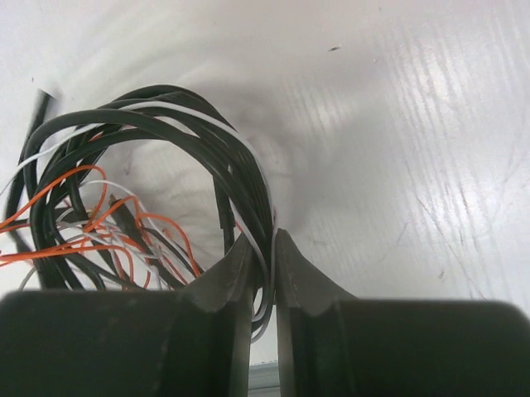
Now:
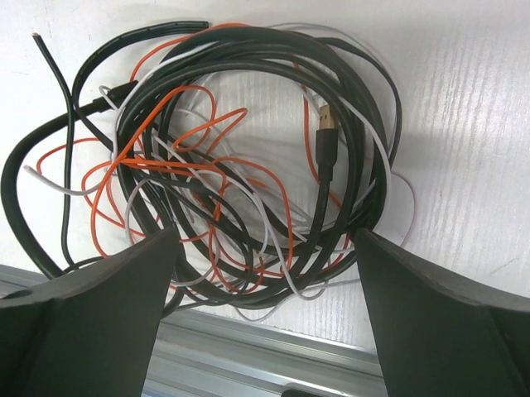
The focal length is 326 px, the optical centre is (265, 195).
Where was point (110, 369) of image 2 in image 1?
on the gripper
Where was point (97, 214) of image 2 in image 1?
hidden
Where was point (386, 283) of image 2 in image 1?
on the gripper
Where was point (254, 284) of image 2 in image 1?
hidden
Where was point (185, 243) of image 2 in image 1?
hidden
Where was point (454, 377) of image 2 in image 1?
on the gripper
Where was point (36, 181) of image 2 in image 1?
hidden
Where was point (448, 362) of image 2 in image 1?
on the gripper
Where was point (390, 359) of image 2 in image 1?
on the gripper
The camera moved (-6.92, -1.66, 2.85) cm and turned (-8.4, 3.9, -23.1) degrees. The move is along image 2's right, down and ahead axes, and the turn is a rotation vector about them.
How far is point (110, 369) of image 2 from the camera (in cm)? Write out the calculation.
Match in image 1: it moves with the camera, so can't triangulate
Depth by eye ≈ 9.0 cm
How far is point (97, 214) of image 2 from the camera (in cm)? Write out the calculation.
Match in image 1: hidden, so can't triangulate
Depth by eye ≈ 25.5 cm
